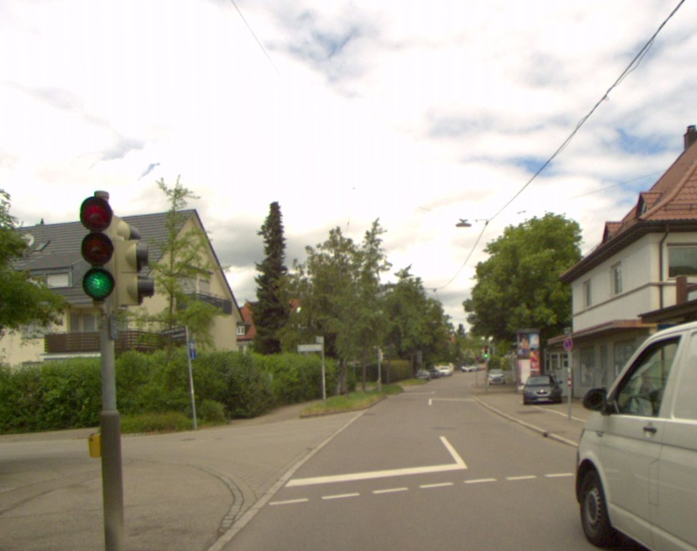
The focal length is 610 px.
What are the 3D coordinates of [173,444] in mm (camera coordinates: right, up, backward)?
(-4971, -4908, -17153)

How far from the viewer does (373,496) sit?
869 centimetres

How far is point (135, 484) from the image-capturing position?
9.89 metres

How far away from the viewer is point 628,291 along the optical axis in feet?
76.6

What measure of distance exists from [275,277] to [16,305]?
41.0 metres

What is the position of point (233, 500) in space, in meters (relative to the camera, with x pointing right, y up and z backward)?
(-1.59, -3.15, -8.14)

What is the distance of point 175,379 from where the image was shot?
21.9 metres

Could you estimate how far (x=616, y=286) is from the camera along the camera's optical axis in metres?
25.4

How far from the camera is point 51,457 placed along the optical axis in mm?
15965

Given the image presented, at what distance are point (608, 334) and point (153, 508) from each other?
18504mm

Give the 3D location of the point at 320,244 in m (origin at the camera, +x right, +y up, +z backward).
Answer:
(-1.95, 2.07, -48.06)

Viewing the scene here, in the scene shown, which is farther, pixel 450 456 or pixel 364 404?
pixel 364 404

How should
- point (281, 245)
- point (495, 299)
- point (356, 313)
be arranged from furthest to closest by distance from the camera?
point (281, 245) → point (495, 299) → point (356, 313)

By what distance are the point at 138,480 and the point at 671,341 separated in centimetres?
1602

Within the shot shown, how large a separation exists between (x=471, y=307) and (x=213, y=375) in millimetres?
24879

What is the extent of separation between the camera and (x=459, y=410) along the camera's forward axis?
96.6 ft

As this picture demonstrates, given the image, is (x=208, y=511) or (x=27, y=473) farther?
(x=27, y=473)

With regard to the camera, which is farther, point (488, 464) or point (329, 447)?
point (329, 447)

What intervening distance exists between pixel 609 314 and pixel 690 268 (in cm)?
400

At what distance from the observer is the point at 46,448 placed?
739 inches

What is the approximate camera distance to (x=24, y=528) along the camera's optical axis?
708 cm

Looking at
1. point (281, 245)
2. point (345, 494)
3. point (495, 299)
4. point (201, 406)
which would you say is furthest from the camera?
point (281, 245)

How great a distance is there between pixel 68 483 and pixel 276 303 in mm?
41100
